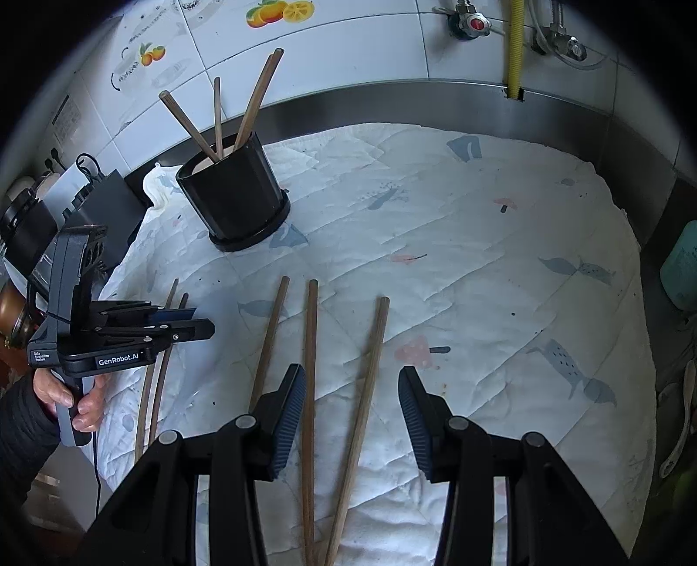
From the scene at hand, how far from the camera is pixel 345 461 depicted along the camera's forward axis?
14.8 cm

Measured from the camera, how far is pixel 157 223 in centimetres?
41.7

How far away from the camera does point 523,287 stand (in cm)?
19.0

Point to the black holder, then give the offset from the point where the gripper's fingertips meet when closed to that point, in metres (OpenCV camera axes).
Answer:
(235, 196), offset (-0.121, -0.145, 0.117)

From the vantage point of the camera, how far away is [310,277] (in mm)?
244

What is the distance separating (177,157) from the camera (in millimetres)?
382

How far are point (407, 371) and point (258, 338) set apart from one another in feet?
0.485

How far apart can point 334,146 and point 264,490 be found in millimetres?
415

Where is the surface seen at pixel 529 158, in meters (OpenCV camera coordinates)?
(0.246, -0.194, 0.267)

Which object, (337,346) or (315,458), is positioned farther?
(337,346)

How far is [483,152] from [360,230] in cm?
20.9

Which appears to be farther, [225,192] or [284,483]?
[225,192]

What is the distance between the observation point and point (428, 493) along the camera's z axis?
12.6 centimetres

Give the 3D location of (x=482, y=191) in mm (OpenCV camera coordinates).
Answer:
(154, -127, 267)

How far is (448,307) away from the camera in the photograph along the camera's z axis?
0.197 m

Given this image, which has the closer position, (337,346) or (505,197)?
(337,346)

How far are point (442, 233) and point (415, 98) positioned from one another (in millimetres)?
212

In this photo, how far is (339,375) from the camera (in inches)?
7.27
